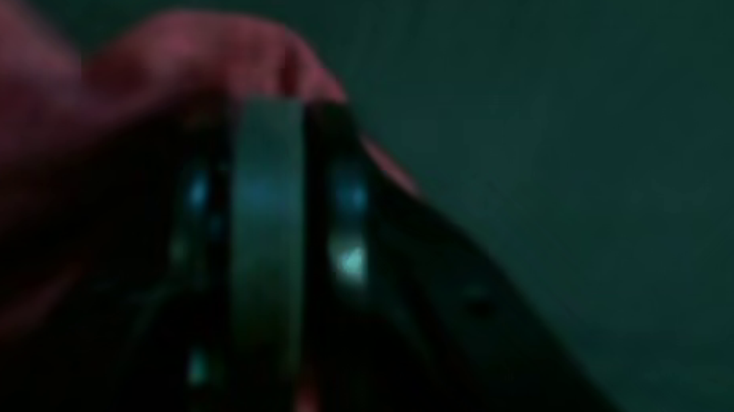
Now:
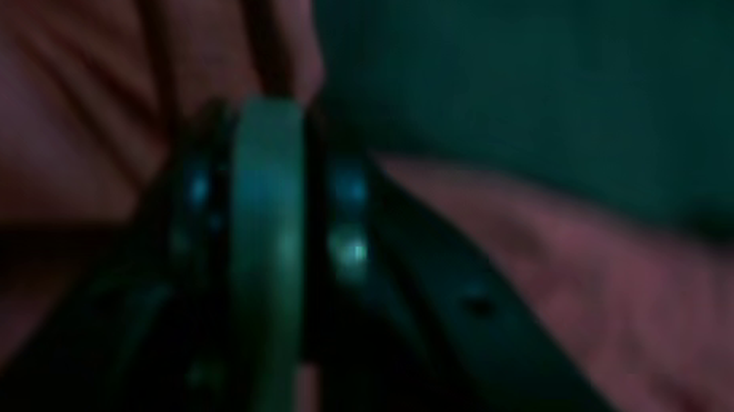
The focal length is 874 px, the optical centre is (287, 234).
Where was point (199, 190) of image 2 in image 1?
on the gripper
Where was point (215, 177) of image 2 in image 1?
on the gripper
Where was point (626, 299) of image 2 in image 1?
out of view
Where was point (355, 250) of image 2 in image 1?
on the gripper
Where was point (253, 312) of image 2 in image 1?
on the gripper
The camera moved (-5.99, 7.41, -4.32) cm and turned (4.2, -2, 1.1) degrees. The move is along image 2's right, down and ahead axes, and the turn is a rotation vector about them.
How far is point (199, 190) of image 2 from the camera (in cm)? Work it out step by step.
Same point in image 1: it moves with the camera, so can't triangulate
Depth by eye: about 9.3 cm
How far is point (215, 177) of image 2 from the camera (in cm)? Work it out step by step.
Same point in image 1: it moves with the camera, so can't triangulate
Depth by eye: about 9.6 cm
